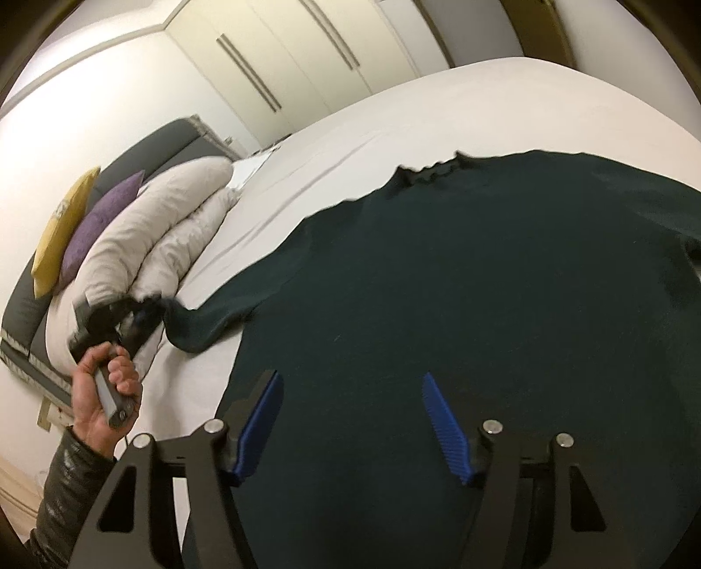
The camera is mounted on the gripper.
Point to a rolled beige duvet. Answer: column 167, row 227
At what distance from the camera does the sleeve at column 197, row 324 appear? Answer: 398 millimetres
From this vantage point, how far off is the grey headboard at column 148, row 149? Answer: 1119 millimetres
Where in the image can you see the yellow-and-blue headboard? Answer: I don't see a yellow-and-blue headboard.
